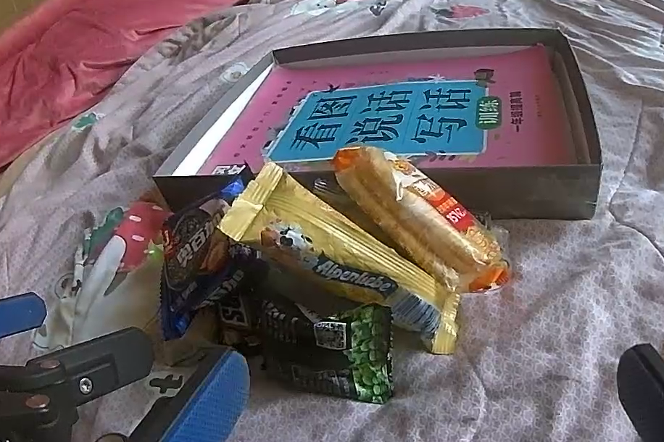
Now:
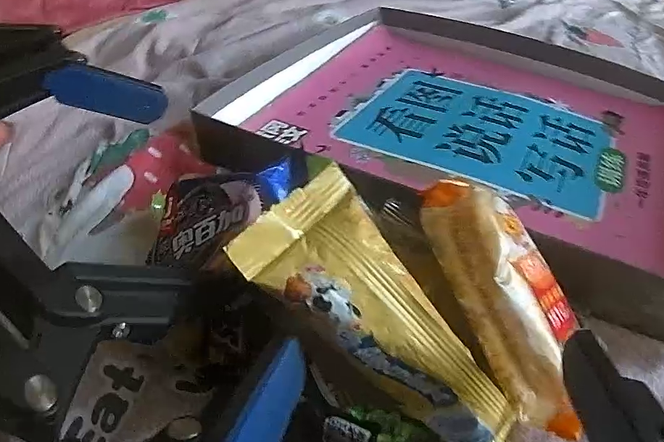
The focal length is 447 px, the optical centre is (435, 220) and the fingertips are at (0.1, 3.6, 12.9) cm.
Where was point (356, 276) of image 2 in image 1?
[302, 219]
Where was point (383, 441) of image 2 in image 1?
[356, 326]
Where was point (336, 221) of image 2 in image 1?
[280, 192]
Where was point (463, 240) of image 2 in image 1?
[368, 184]
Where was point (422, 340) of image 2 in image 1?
[358, 248]
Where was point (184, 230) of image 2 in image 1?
[183, 247]
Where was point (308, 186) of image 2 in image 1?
[257, 178]
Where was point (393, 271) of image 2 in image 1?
[325, 210]
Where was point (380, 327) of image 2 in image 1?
[327, 246]
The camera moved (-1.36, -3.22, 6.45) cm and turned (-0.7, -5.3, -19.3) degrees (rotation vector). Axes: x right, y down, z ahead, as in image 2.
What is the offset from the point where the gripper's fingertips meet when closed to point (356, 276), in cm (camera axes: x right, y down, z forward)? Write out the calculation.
Same point in image 1: (302, 219)
Lens distortion: small
Without the rotation = (302, 219) rotated by (0.7, 5.3, 19.3) degrees = (354, 178)
Parallax in y = 178 - 276 = -98 px
Pixels from centre = 178 - 220 = -42 px
Depth = (focal length × move down - pixels from centre × move ahead) / parallax = (447 × (-3.22) - (-42) × 6.45) / (-98) = (-1439.34 - (-270.9)) / (-98) = -1168.44 / (-98) = 11.9 cm
Right of the camera = (x - centre x) × depth / focal length = (356 - 435) × 11.9 / 447 = -2.1 cm
Down from the camera = (y - centre y) × depth / focal length = (276 - 220) × 11.9 / 447 = 1.5 cm
From the fingertips = (right, down, depth) - fingertips = (-2.1, 1.5, 11.9) - (0.1, 3.6, 12.9) = (-2.2, -2.1, -1.0) cm
Between the fingers? no
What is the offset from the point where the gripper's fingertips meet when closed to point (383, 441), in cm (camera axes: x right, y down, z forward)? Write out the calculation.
Same point in image 1: (356, 326)
Lens distortion: too large to triangulate
Depth by eye ≈ 11.6 cm
Right of the camera ≈ -1.5 cm
Down from the camera ≈ 6.3 cm
From the fingertips = (right, down, depth) - fingertips = (-1.5, 6.3, 11.6) - (0.1, 3.6, 12.9) = (-1.6, 2.7, -1.3) cm
Between the fingers? no
